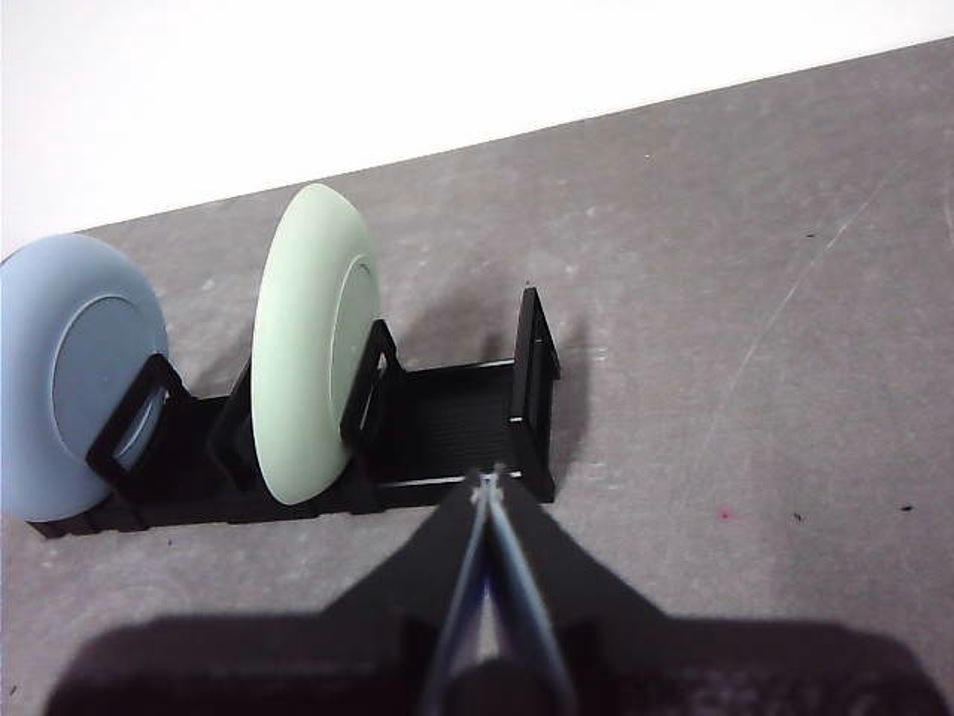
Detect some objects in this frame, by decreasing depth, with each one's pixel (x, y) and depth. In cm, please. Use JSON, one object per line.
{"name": "black dish rack", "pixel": [415, 436], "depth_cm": 48.4}
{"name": "blue plate", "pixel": [79, 321], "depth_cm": 44.0}
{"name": "light green plate", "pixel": [319, 302], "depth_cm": 35.4}

